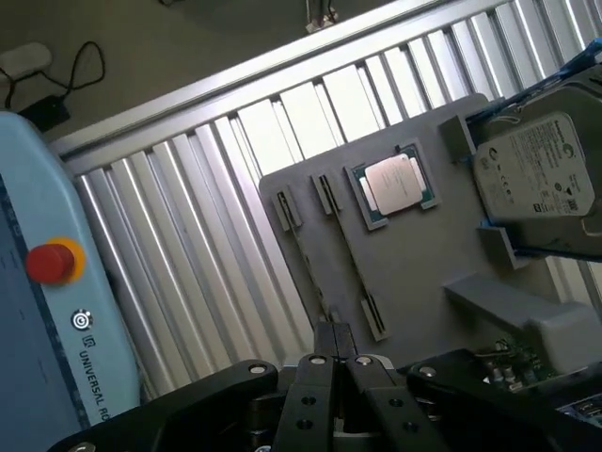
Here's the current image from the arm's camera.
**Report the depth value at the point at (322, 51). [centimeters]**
32.0 cm or so.

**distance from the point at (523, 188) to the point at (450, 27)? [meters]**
The distance is about 0.164 m.

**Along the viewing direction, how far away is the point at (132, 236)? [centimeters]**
Depth: 32.8 cm.

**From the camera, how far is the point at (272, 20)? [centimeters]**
The camera is 114.0 cm from the point at (272, 20).

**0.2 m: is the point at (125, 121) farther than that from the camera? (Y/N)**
Y

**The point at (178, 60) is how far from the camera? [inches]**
Somewhere near 45.6 in.

